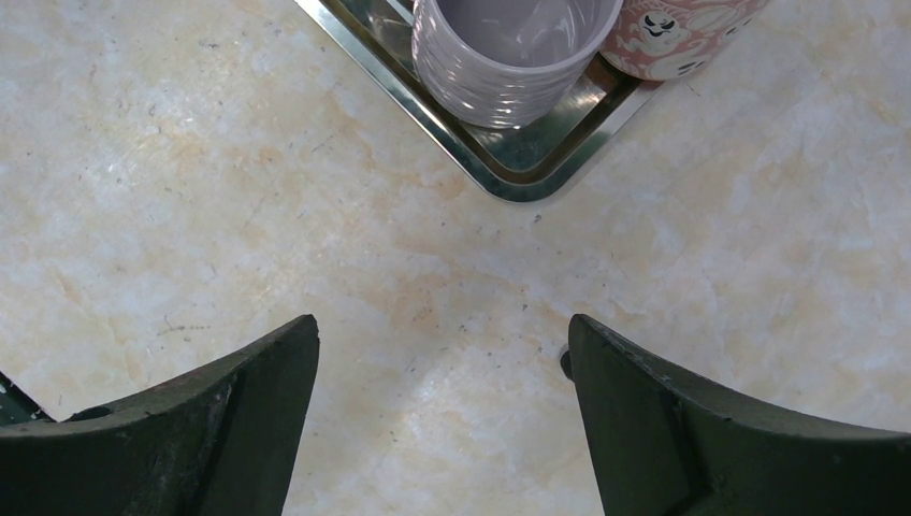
Could you estimate how far the white patterned cup at (x=494, y=70) is from the fingertips of the gripper? Give it in m. No need to be exact. Digits only. 0.12
